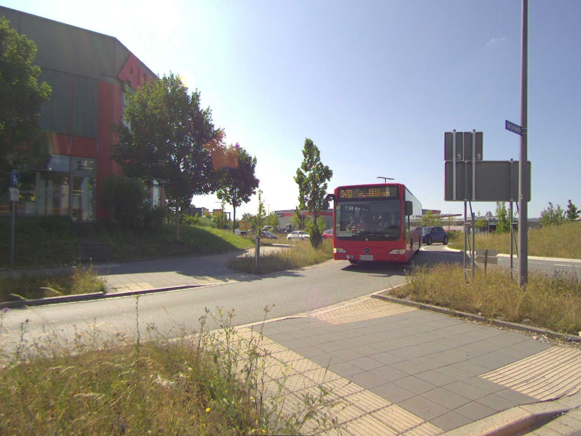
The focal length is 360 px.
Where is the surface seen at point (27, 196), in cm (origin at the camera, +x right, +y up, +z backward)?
(-1486, 119, -1988)

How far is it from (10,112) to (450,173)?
16991mm

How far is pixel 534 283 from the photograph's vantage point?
20.6ft

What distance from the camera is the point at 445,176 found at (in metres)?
8.37

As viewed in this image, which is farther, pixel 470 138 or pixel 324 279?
pixel 324 279

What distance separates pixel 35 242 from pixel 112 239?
2855 mm

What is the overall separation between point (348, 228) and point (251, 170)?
65.8ft

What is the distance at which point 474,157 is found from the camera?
27.3ft

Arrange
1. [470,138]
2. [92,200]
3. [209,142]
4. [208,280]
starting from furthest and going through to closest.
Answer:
1. [92,200]
2. [209,142]
3. [208,280]
4. [470,138]

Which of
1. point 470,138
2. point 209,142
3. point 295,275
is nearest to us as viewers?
point 470,138

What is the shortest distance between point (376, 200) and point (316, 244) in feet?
14.5

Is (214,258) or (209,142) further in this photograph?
(209,142)

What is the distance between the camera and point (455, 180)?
831 cm

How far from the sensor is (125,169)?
51.8 ft

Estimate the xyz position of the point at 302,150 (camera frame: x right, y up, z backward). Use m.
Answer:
(0.66, 3.59, -20.04)

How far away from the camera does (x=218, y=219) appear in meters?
52.2

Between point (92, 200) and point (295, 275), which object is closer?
point (295, 275)

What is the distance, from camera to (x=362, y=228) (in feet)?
46.0

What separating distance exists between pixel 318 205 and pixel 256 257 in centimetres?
858

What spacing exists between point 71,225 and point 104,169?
168 inches

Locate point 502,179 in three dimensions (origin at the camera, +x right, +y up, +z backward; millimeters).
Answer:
(4832, 838, -8257)

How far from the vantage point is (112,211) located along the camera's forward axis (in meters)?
19.1

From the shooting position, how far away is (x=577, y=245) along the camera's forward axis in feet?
48.7
